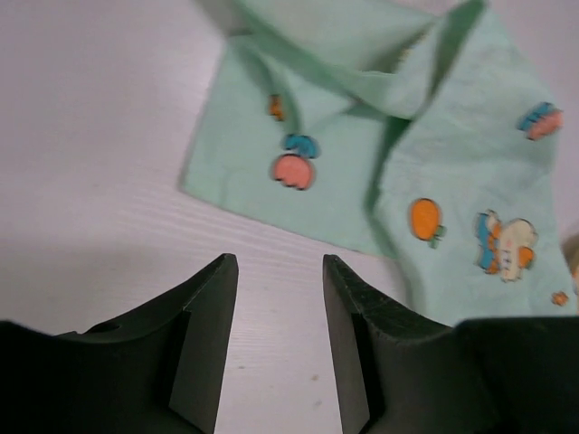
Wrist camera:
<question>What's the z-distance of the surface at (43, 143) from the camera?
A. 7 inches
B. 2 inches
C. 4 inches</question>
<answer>A.</answer>
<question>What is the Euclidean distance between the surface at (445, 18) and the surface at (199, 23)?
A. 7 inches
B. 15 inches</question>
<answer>A.</answer>
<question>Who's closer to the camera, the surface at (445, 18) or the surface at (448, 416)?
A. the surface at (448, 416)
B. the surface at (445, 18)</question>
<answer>A.</answer>
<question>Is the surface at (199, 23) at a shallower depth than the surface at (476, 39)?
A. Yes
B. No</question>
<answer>A.</answer>
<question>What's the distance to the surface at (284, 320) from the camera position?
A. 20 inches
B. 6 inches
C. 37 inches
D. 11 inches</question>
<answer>D.</answer>
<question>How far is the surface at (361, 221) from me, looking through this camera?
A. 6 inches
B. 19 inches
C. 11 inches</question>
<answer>C.</answer>
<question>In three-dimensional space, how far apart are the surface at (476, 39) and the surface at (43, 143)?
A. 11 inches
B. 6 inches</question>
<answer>A.</answer>
